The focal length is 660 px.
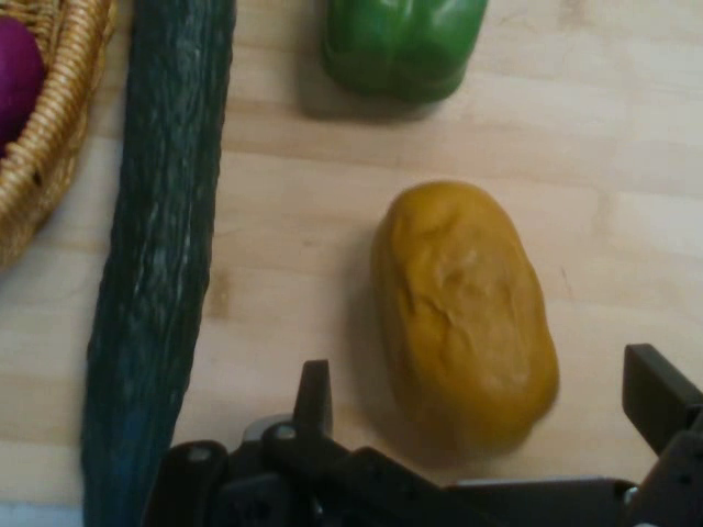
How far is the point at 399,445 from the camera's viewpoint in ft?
0.843

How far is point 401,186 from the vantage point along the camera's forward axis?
284mm

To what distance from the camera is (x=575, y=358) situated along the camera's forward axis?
27.1cm

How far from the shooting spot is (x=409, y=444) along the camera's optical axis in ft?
0.844

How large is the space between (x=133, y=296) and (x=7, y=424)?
73mm

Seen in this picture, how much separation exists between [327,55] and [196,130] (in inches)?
2.46

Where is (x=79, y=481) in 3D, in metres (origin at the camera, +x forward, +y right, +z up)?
(0.245, -0.100, -0.080)

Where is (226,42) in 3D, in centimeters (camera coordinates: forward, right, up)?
(26.7, -5.0, 8.8)

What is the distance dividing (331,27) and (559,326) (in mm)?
150

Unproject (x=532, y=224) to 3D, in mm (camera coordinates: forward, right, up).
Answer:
(284, 77, 16)

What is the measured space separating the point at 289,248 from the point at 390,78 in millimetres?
81

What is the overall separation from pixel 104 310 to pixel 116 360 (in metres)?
0.020

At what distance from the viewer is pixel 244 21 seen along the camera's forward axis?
29.8 cm

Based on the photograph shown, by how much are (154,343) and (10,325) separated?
7.0 centimetres

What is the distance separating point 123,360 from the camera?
0.746ft

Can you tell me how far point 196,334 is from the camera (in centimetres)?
24.5

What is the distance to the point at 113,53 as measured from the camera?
0.290 meters

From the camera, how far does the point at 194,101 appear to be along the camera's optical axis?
252 mm
